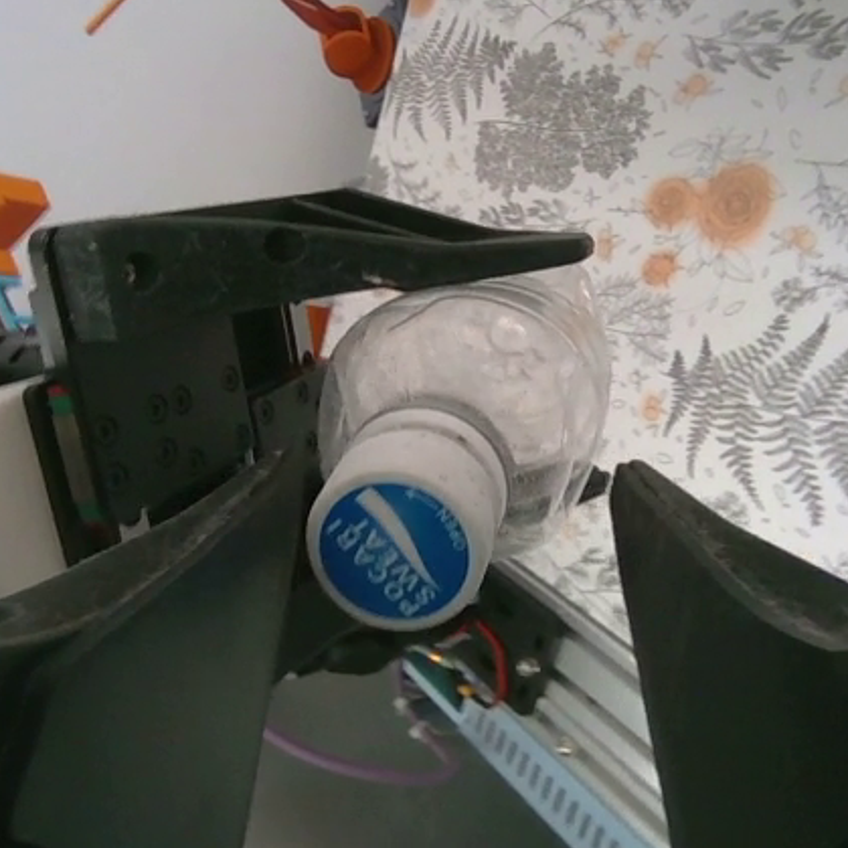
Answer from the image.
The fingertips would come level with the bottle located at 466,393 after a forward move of 1.8 centimeters.
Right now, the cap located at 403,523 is 2.9 centimeters from the gripper tips.
